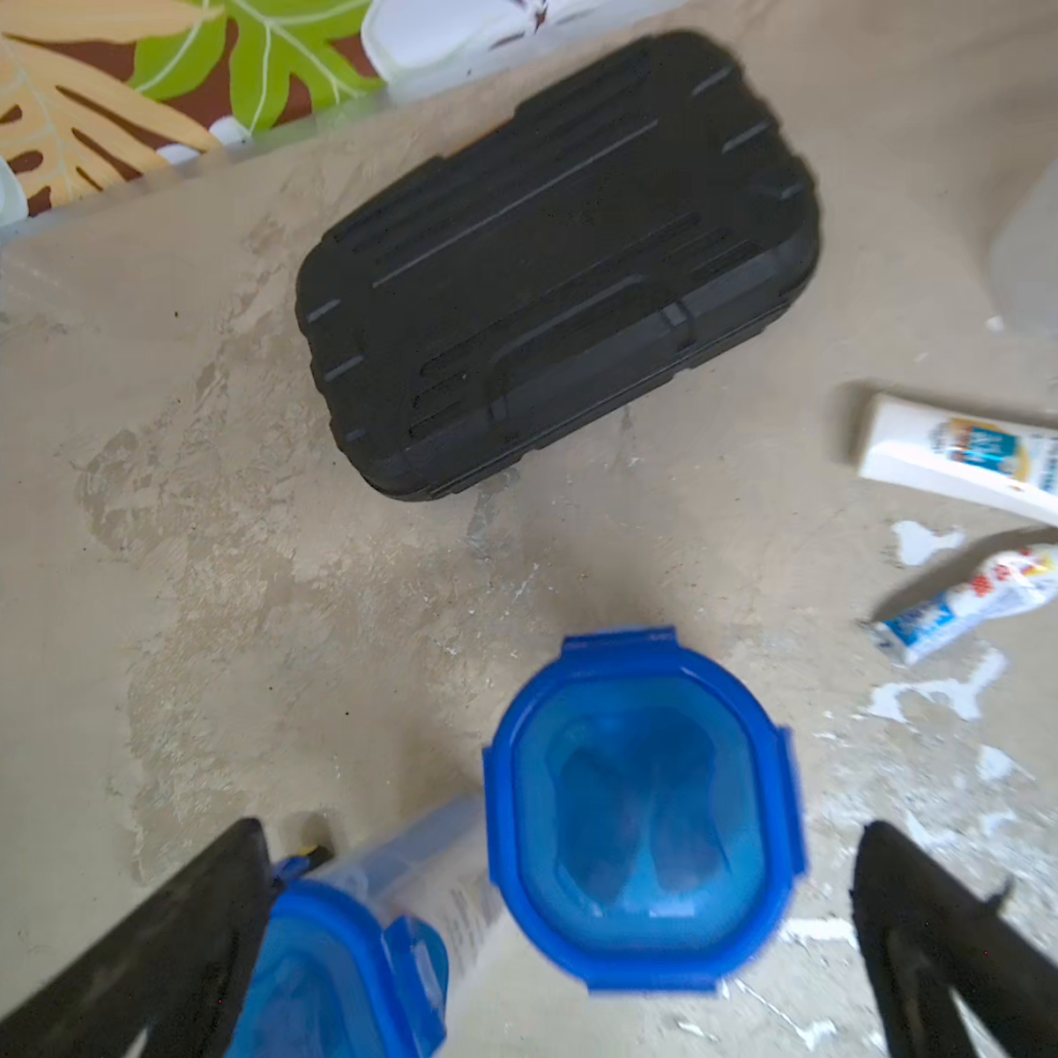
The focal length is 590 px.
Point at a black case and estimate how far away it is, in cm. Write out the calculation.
Position in the image: (562, 265)
Opposite edges: (318, 390), (784, 139)
Size in the image = sqrt((784 - 318)**2 + (390 - 139)**2) = 529 px
Actual size ~ 24.1 cm
Depth = focal length * actual size / size in the image = 590 * 24.1 / 529 = 26.9 cm
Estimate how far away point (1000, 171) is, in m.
0.308
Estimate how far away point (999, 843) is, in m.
0.264
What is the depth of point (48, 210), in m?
0.466
